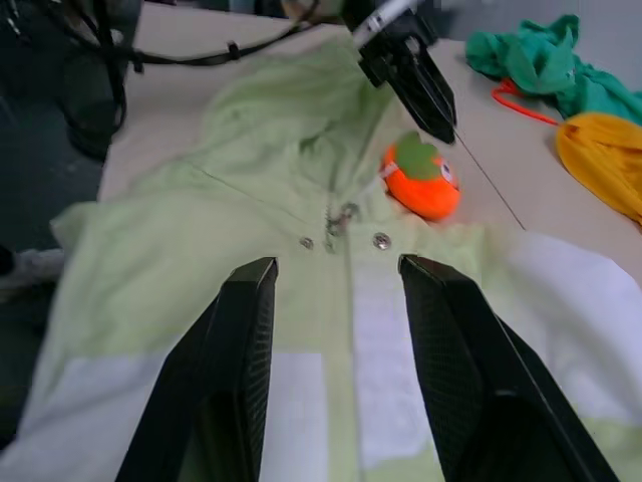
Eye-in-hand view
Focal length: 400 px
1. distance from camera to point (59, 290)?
The camera is 22.0 centimeters from point (59, 290).
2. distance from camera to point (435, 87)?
The camera is 30.4 centimeters from point (435, 87).
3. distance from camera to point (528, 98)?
The camera is 59.8 centimeters from point (528, 98).
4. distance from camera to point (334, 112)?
The camera is 39.7 centimeters from point (334, 112).
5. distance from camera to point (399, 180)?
The camera is 33.4 centimeters from point (399, 180).
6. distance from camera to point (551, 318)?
The camera is 28.6 centimeters from point (551, 318).
